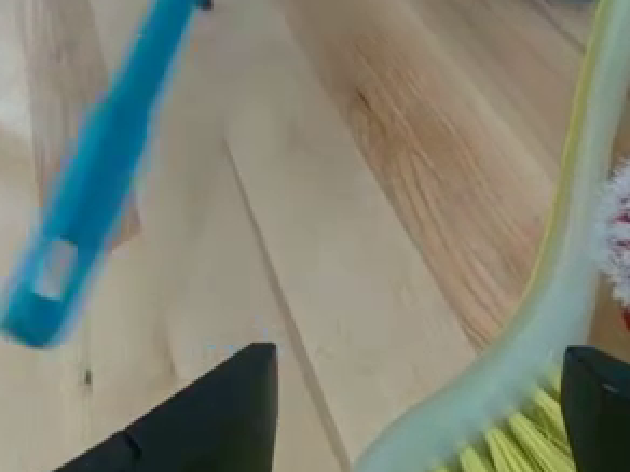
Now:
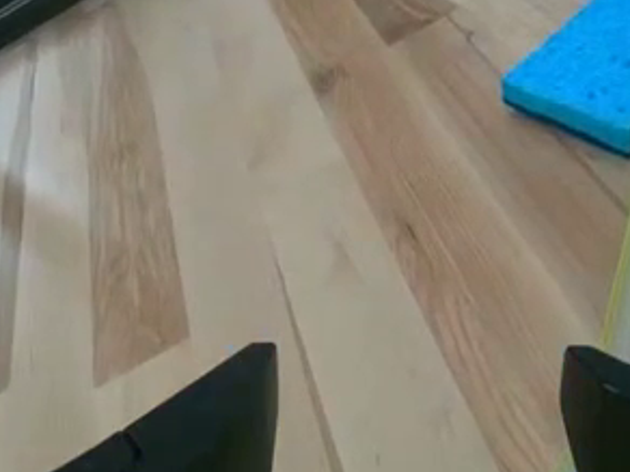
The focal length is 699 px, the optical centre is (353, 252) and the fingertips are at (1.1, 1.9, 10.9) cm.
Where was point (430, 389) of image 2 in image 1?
[389, 256]
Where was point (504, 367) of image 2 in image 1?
[463, 223]
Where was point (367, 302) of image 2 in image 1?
[321, 176]
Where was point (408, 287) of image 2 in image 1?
[362, 155]
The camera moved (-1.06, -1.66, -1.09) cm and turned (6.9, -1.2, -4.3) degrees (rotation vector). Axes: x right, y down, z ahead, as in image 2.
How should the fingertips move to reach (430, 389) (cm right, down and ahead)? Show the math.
Same point in image 1: (389, 256)
Lens distortion: small
Corrected for the turn = (389, 256) rotated by (-6.9, 1.2, 4.3) degrees = (400, 344)
Shift in y = 344 - 389 = -45 px
Pixels from centre = 344 - 252 = 92 px
Depth = (focal length * move down - pixels from centre * move ahead) / shift = (699 * (-1.66) - 92 * (-1.09)) / (-45) = (-1160.34 - (-100.28)) / (-45) = -1060.06 / (-45) = 23.6 cm
Right of the camera = (x - centre x) * depth / focal length = (430 - 353) * 23.6 / 699 = 2.6 cm
Down from the camera = (y - centre y) * depth / focal length = (389 - 252) * 23.6 / 699 = 4.6 cm
Offset = (right, down, depth) - fingertips = (2.6, 4.6, 23.6) - (1.1, 1.9, 10.9) = (1.5, 2.7, 12.7) cm
Between the fingers? no
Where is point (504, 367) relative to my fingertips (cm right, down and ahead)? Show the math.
Same point in image 1: (463, 223)
Lens distortion: small
Corrected for the turn = (463, 223) rotated by (-6.9, 1.2, 4.3) degrees = (477, 316)
Shift in y = 316 - 367 = -51 px
Pixels from centre = 316 - 252 = 64 px
Depth = (focal length * move down - pixels from centre * move ahead) / shift = (699 * (-1.66) - 64 * (-1.09)) / (-51) = (-1160.34 - (-69.76)) / (-51) = -1090.58 / (-51) = 21.4 cm
Right of the camera = (x - centre x) * depth / focal length = (504 - 353) * 21.4 / 699 = 4.6 cm
Down from the camera = (y - centre y) * depth / focal length = (367 - 252) * 21.4 / 699 = 3.5 cm
Offset = (right, down, depth) - fingertips = (4.6, 3.5, 21.4) - (1.1, 1.9, 10.9) = (3.5, 1.6, 10.5) cm
Between the fingers? no
